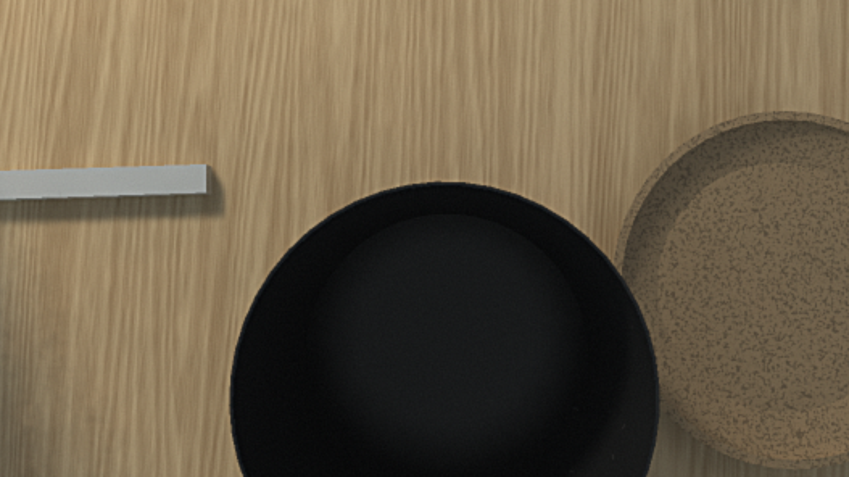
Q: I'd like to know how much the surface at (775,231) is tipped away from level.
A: roughly 0°
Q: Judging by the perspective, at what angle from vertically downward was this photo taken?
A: roughly 3°
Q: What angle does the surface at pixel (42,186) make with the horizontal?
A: roughly 0°
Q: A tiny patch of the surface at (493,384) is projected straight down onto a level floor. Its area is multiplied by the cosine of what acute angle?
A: roughly 0°
